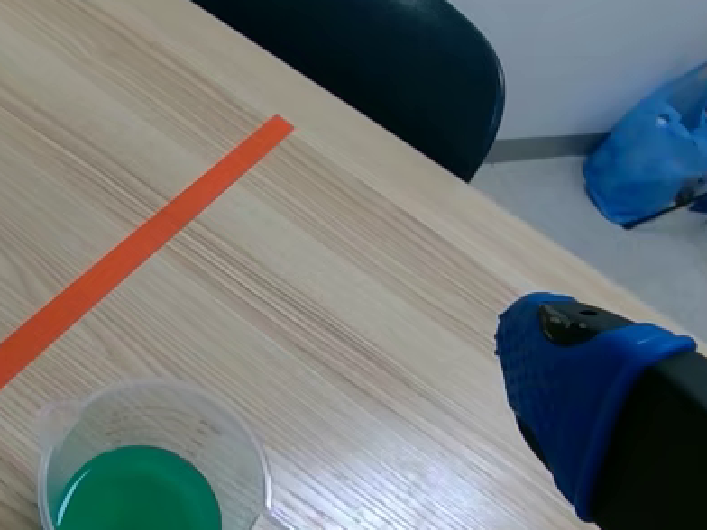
Question: distance camera point <311, 357>
A) 0.44 m
B) 0.10 m
C) 0.21 m
D) 0.90 m
Answer: A) 0.44 m

Question: Find the distance between point <480, 365> and the camera.
A) 0.49 m
B) 1.50 m
C) 0.86 m
Answer: A) 0.49 m

Question: Point <336, 91> farther than point <242, 447> by?
A) 0.68 m
B) 0.34 m
Answer: B) 0.34 m

Question: Estimate depth: point <26, 303>.
A) 0.08 m
B) 0.39 m
C) 0.23 m
D) 0.13 m
Answer: B) 0.39 m

Question: What's the camera's distance to point <55, 121>?
A) 0.14 m
B) 0.21 m
C) 0.32 m
D) 0.47 m
Answer: D) 0.47 m

Question: what depth is point <706, 177> at
A) 0.90 m
B) 1.93 m
C) 0.42 m
Answer: B) 1.93 m

